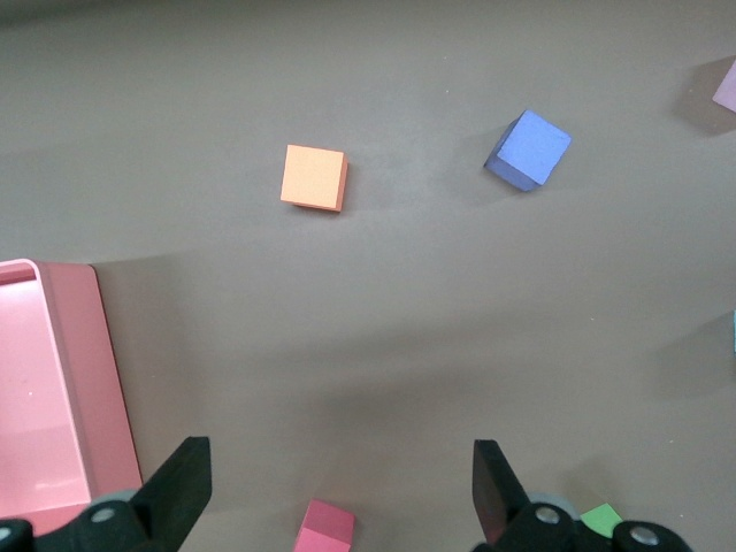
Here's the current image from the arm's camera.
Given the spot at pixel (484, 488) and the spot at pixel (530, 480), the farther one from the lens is the spot at pixel (530, 480).
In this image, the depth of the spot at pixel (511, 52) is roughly 516mm.
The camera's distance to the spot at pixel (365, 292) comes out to 542mm.
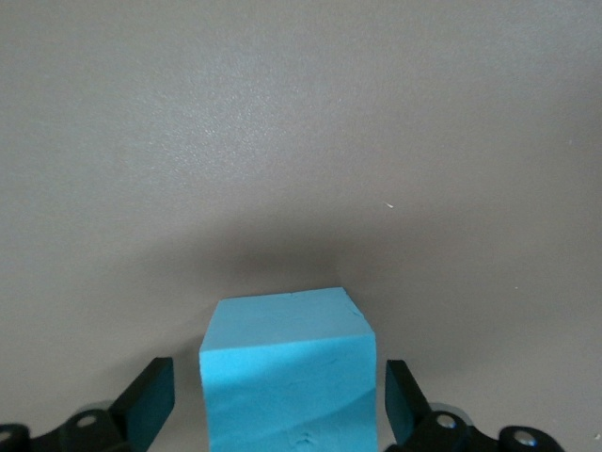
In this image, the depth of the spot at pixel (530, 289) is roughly 194mm.
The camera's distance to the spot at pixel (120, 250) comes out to 170mm.
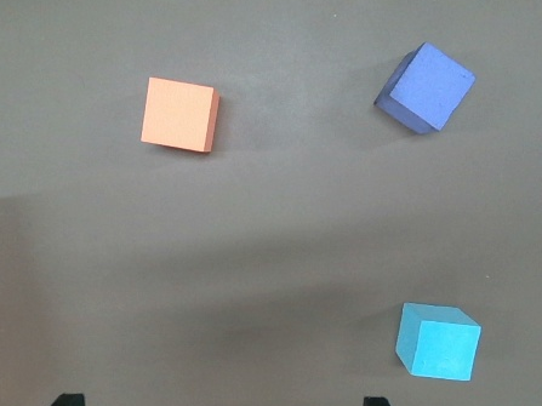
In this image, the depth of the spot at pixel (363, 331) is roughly 522mm.
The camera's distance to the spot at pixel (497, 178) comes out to 508mm.
